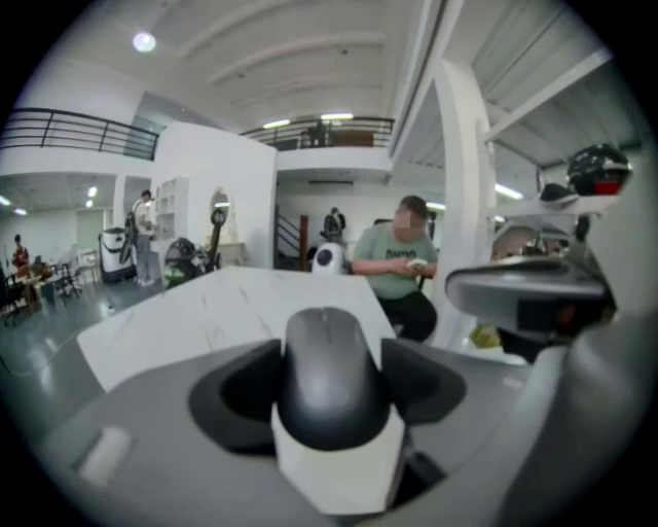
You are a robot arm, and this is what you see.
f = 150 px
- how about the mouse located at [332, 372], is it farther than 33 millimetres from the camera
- yes
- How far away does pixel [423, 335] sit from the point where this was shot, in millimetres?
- 914 millimetres or so.
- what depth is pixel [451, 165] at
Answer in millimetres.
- I'd say 723 millimetres.
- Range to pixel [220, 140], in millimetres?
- It's 1746 millimetres away.
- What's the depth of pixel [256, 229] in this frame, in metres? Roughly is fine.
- 1.93 metres, roughly.
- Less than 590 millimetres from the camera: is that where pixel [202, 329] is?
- yes
